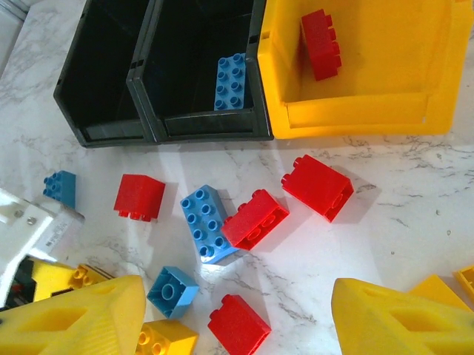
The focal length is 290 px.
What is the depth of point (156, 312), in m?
0.27
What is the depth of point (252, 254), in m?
0.25
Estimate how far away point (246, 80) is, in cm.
27.9
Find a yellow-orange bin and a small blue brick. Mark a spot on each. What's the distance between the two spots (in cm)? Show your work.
Yellow-orange bin: at (395, 86), depth ≈ 23.3 cm
Small blue brick: at (173, 291), depth ≈ 24.4 cm
Offset across the image ≈ 24.8 cm
Depth offset = 24.4 - 23.3 = 1.1 cm
Total distance = √(offset across the image² + depth offset²) = √(24.8² + 1.1²) = 24.8 cm
